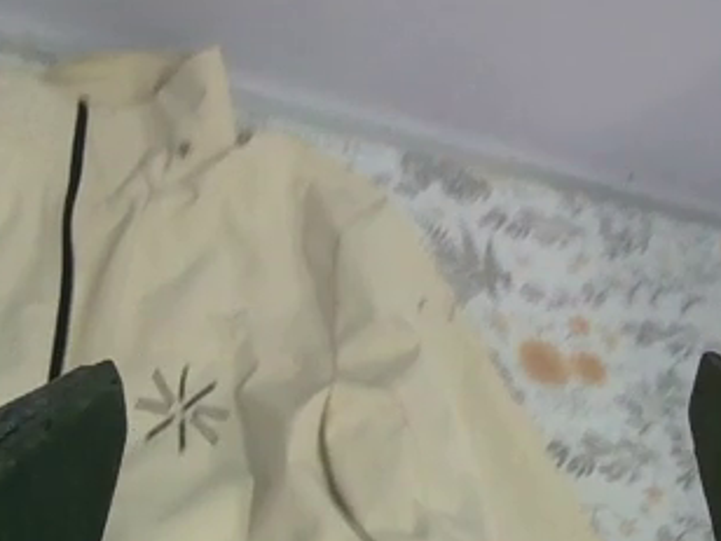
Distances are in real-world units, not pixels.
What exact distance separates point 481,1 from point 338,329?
10.74 inches

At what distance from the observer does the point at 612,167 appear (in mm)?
877

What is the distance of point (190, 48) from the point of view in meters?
0.734

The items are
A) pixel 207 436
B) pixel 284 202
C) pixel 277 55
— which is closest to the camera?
pixel 207 436

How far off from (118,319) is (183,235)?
0.227 feet

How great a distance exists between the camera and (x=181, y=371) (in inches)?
22.51

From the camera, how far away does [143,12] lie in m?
0.707

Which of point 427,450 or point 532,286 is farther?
point 532,286

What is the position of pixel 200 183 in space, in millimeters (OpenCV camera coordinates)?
(-98, -54, 628)

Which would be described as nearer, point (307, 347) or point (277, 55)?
point (307, 347)

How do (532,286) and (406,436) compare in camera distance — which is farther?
(532,286)

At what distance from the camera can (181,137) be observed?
64.0cm

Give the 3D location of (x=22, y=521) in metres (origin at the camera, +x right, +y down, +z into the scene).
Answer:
(-0.037, 0.028, 0.114)

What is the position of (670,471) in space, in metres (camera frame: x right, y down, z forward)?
(0.221, 0.143, 0.703)

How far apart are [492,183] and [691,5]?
8.06 inches

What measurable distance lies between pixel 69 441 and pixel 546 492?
0.523 meters

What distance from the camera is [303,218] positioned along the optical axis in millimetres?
647

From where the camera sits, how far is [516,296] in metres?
0.744

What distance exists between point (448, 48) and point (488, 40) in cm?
3.0

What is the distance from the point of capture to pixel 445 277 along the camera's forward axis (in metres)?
0.725

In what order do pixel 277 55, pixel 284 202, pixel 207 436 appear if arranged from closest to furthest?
pixel 207 436
pixel 284 202
pixel 277 55

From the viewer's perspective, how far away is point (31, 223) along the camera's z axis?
0.581m

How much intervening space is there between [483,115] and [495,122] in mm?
14
